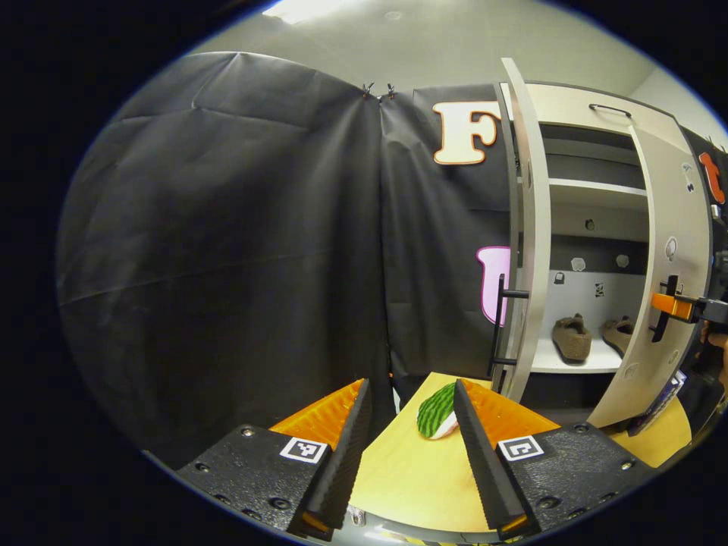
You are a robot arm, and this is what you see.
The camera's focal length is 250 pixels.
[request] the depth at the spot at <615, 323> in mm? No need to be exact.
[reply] 362
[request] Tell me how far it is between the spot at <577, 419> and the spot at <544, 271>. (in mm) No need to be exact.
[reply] 544
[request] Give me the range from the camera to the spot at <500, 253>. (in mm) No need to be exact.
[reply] 674
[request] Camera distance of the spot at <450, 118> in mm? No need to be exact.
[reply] 648
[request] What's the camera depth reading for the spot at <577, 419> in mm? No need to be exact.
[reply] 303
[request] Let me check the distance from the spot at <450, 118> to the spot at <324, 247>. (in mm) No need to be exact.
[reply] 662
